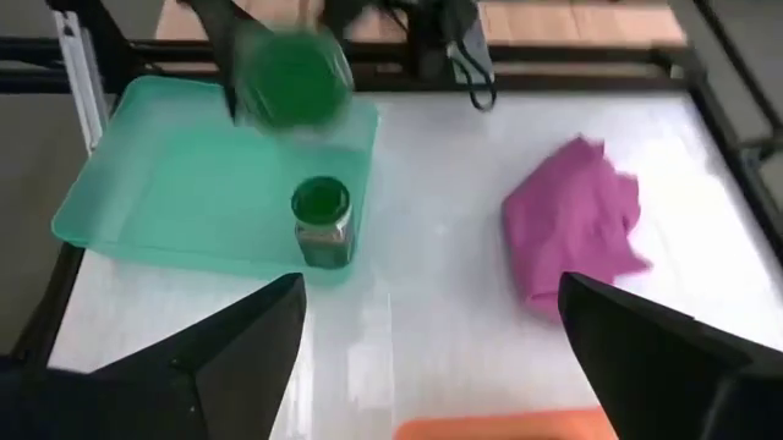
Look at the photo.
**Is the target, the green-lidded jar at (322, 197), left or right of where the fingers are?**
left

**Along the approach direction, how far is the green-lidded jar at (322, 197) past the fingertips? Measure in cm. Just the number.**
19.6

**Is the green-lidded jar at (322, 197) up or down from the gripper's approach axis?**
down

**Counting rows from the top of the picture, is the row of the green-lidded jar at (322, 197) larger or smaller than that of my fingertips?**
smaller

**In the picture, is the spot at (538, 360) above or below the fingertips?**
below

